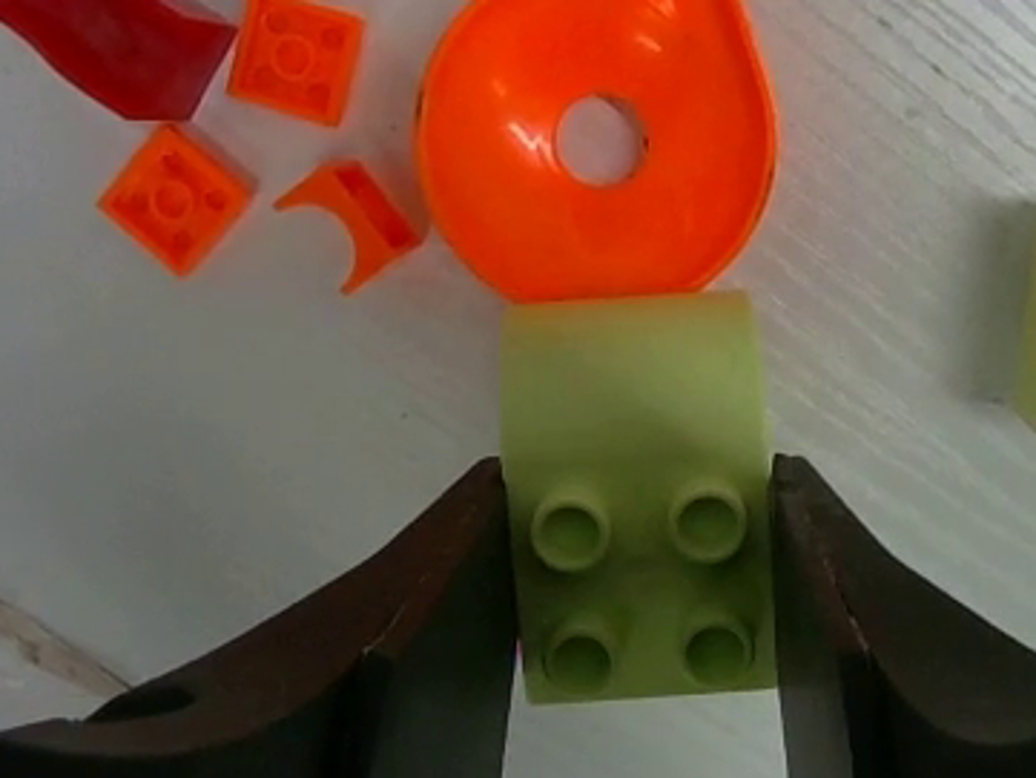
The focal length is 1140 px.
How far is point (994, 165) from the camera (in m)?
0.167
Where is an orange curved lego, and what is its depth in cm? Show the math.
Position in the image: (635, 24)
Opposite edges: (421, 181), (764, 75)
Span in pixels = sqrt((764 - 421)^2 + (181 - 75)^2) = 359 px
Actual span: about 4.7 cm
Depth = focal length * actual span / span in pixels = 1140 * 4.7 / 359 = 14.9 cm
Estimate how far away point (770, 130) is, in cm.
14.9
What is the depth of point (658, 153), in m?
0.156
